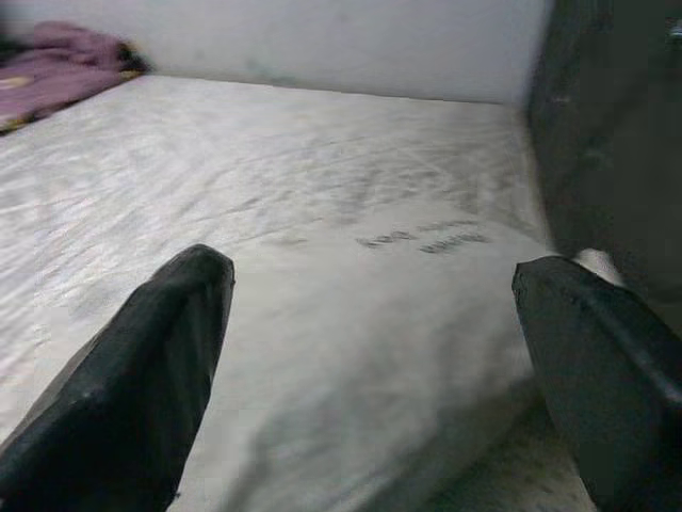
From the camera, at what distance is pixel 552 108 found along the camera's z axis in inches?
32.99

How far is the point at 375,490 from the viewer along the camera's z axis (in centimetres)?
30.1

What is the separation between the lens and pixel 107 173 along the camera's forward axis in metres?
0.92

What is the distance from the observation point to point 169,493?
7.2 cm

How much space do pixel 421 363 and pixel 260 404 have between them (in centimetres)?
13.0

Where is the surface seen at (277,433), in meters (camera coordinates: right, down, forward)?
(-0.045, 0.126, 0.302)

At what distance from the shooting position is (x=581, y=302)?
0.08 metres

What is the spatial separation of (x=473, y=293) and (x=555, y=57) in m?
0.71

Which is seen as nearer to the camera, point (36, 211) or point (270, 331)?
point (270, 331)

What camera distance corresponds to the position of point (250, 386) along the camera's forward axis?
0.32 meters

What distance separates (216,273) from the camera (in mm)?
88

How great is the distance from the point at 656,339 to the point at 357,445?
0.28 m

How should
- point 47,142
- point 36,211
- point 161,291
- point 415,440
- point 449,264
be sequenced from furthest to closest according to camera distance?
point 47,142 → point 36,211 → point 449,264 → point 415,440 → point 161,291

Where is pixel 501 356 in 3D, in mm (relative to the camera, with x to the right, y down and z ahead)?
(138, 90, 376)

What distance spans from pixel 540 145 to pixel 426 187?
9.78 inches

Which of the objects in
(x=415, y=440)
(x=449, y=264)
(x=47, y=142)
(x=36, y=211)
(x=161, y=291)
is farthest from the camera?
(x=47, y=142)

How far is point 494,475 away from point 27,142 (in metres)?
1.21

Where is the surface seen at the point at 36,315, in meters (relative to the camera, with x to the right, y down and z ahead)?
(-0.421, 0.086, 0.595)

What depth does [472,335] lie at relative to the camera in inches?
14.81

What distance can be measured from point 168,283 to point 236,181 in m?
0.85

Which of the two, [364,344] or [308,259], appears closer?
[364,344]

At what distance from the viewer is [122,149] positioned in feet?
3.30
